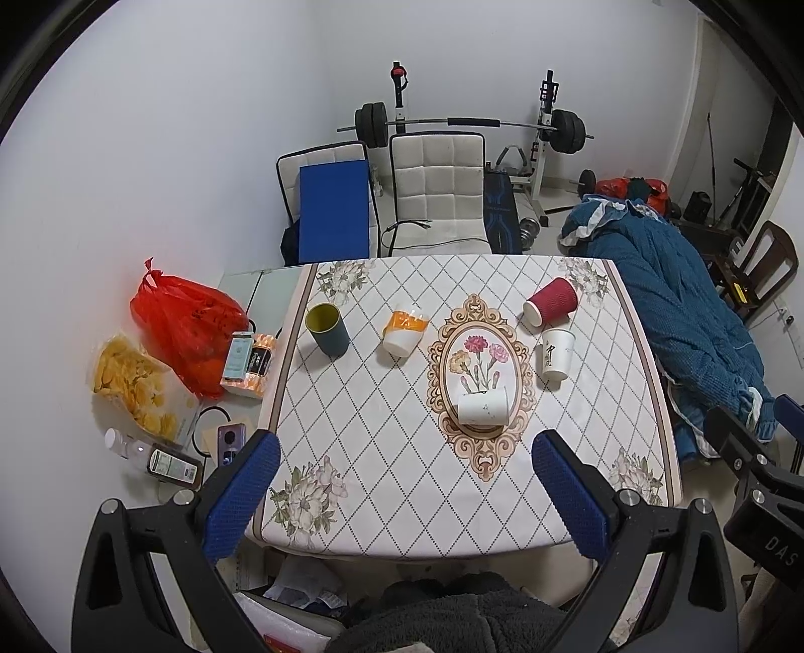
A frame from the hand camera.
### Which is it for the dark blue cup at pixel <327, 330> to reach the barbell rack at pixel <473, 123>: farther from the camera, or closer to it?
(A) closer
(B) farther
B

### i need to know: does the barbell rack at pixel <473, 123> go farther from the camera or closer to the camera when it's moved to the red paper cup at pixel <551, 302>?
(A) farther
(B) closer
B

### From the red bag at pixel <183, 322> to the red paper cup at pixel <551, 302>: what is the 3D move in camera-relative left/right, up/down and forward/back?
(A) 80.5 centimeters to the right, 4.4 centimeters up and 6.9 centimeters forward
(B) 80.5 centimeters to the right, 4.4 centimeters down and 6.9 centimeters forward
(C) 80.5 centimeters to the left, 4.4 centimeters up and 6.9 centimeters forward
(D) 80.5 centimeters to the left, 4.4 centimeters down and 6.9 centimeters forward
A

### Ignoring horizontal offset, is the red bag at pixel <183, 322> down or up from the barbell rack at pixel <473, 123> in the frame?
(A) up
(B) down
B

